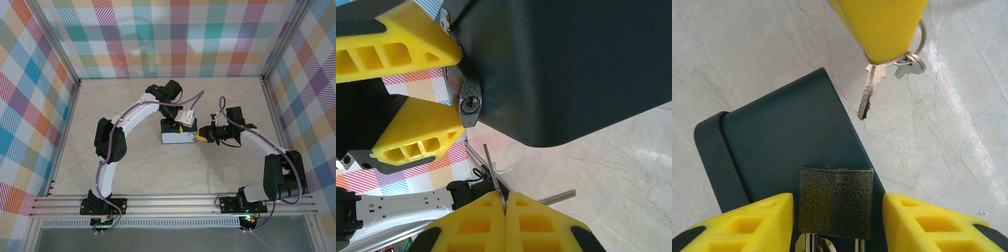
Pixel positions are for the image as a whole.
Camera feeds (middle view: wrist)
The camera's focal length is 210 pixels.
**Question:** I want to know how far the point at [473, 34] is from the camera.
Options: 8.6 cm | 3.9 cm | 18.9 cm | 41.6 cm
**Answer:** 8.6 cm

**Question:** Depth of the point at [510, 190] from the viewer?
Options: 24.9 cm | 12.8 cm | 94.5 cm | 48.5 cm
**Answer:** 48.5 cm

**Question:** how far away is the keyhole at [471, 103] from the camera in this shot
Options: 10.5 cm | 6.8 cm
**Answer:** 10.5 cm

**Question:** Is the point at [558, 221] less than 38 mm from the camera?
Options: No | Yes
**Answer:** No

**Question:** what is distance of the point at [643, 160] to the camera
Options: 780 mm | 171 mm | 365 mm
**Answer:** 171 mm

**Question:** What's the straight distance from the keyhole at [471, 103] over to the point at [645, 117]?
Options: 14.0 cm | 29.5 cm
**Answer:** 14.0 cm

